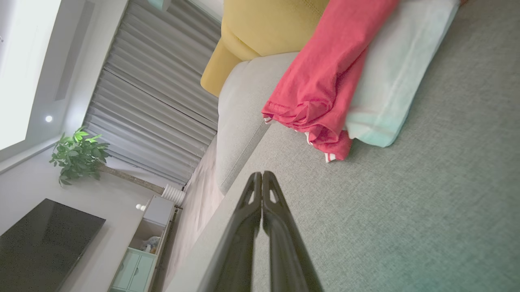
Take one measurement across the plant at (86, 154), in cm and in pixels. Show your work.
Physical size ≈ 73.6 cm
Edges: (59, 166), (108, 145)
Size in pixels = √((108 − 59)² + (166 − 145)²) = 53 px
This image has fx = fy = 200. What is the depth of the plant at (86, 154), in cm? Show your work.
Distance = focal length × physical size ÷ size in pixels = 200 × 73.6 ÷ 53 = 277.7 cm
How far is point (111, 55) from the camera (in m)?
3.006
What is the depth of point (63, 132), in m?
3.314
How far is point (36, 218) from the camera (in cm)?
202.9
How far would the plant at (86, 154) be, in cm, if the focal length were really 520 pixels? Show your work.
Distance = focal length × physical size ÷ size in pixels = 520 × 73.6 ÷ 53 = 722.1 cm
